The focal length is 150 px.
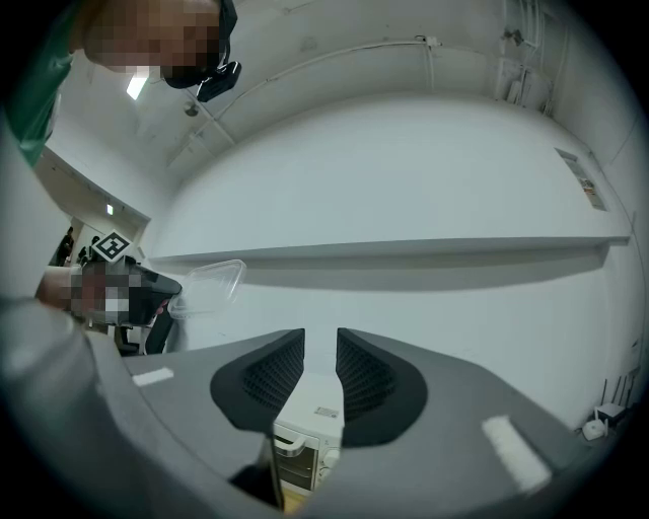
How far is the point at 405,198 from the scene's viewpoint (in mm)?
512

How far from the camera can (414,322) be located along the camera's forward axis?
499 mm

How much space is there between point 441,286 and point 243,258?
104.2 centimetres

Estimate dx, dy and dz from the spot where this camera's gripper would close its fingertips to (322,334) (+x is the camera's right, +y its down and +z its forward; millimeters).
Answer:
(7, 291, 521)

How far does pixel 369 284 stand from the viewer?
2.034 ft

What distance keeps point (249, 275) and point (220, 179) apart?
948mm

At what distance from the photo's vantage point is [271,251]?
2.486 ft

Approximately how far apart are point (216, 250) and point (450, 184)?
1.232m

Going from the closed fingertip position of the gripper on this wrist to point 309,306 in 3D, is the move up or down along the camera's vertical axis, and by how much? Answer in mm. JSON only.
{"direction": "down", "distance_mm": 186}

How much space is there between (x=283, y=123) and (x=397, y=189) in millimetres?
1238

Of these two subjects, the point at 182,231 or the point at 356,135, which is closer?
the point at 356,135

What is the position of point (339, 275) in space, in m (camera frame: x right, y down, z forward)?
(0.073, 0.089, 0.689)

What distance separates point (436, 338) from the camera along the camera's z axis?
1.461 feet

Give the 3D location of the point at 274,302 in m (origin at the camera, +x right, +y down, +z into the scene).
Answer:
(-0.262, 0.253, 0.785)

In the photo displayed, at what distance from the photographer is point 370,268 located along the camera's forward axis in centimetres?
64.0

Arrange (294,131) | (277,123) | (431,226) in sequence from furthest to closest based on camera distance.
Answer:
(277,123), (294,131), (431,226)

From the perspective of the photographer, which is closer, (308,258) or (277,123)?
(308,258)

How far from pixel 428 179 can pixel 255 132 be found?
5.514 feet

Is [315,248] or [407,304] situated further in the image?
[315,248]

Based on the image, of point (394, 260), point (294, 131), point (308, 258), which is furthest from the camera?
point (294, 131)

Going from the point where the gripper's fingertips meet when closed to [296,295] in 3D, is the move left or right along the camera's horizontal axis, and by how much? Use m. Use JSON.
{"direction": "left", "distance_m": 0.125}

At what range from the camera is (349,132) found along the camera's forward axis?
727 mm

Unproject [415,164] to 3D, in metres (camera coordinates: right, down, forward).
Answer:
(0.382, -0.378, 0.524)

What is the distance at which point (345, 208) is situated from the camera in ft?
1.969

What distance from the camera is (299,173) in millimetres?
759

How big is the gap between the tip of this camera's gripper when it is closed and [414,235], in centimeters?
50.6

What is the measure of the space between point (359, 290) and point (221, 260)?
0.960 m
